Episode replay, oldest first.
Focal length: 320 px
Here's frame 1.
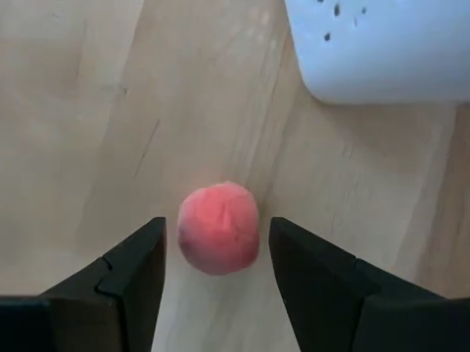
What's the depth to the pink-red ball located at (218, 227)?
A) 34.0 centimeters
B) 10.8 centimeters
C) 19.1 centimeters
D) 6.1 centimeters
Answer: B) 10.8 centimeters
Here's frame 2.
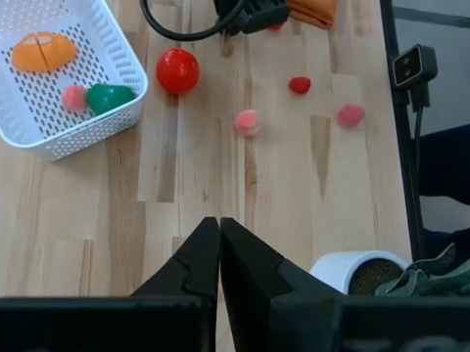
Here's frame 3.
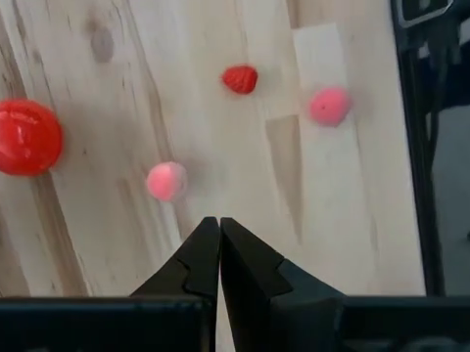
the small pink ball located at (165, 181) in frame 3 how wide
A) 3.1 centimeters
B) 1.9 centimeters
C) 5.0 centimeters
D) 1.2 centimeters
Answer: A) 3.1 centimeters
